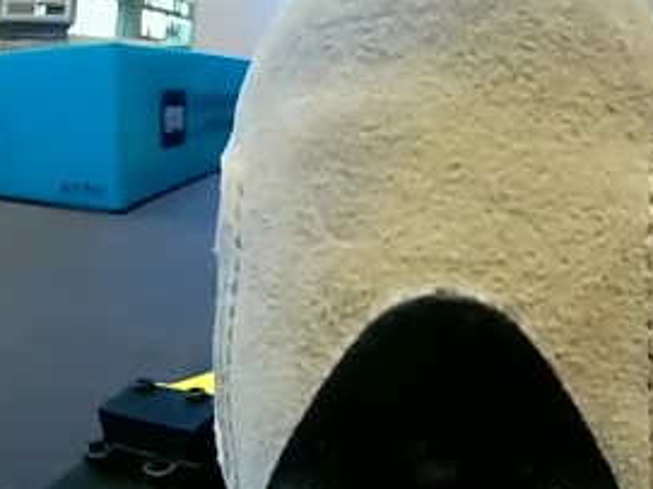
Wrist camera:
How far is point (201, 18) to point (174, 319) (inches)? Leave out the unit.
Answer:
100.8
Distance, point (56, 372) to point (150, 254) (inches)? Leave out the unit.
Answer:
5.8
Depth estimate for point (201, 18), please. [inches] Leave out the unit.
Answer:
95.7
Would you say point (174, 319) or point (56, 372) is farther from the camera?
Answer:
point (174, 319)
For this image, determine the depth of point (191, 54). [inches] Leave out the unit.
Answer:
19.9
Quick one: depth of point (157, 13) (inches)? Leave out the unit.
Answer:
248.9
What is the depth value of point (150, 254) (inches)? Leave out the unit.
Answer:
12.7
I want to know how far point (179, 32) is from the camera. [inches] Leave out the unit.
Answer:
252.2
